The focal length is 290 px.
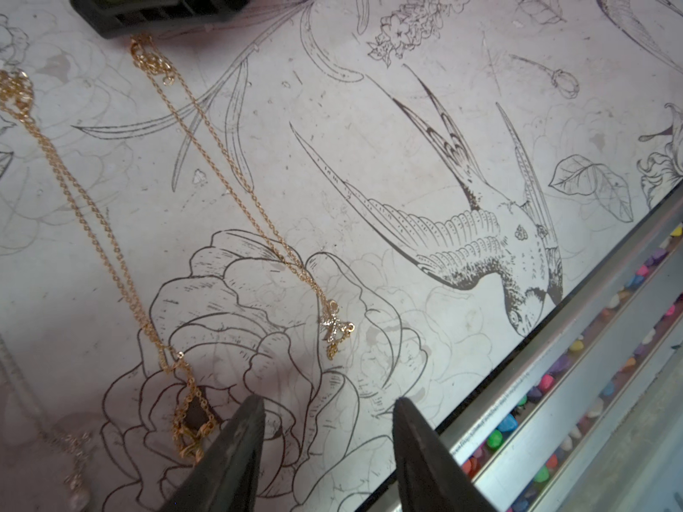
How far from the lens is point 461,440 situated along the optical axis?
5.67 inches

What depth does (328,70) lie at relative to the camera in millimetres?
155

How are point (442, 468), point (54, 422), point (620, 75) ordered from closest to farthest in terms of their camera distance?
point (442, 468)
point (54, 422)
point (620, 75)

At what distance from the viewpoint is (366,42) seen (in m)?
0.163

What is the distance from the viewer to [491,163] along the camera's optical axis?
0.569 ft

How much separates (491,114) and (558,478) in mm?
192

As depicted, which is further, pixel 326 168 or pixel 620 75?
pixel 620 75

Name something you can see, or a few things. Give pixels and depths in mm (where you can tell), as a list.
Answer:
- small pendant (335, 326): 136 mm
- necklace (244, 190)
- table (445, 110): 170 mm

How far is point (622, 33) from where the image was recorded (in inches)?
8.65

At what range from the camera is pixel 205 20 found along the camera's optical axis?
5.21 inches

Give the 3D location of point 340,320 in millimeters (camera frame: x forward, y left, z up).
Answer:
(138, 1, -29)

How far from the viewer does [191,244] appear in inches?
4.96

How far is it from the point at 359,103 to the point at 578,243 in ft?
0.510

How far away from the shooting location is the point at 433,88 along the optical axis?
171 mm

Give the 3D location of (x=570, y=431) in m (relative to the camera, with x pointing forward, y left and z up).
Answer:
(0.162, -0.124, -0.089)

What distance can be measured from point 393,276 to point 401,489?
81 millimetres

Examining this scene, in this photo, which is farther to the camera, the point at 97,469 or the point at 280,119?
the point at 280,119

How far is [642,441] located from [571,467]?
46 millimetres
